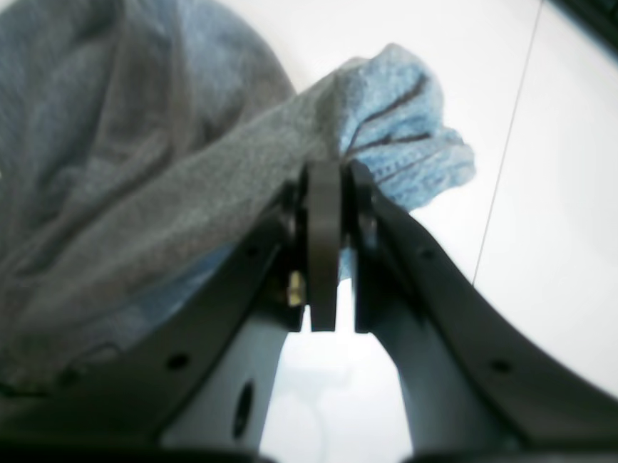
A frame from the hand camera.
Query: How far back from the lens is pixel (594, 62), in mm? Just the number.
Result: 316
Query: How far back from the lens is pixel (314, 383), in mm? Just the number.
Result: 283
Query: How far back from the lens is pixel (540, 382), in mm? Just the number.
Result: 51
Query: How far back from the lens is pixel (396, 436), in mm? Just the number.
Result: 289
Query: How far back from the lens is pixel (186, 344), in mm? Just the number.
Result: 64
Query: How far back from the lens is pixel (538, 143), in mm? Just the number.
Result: 308
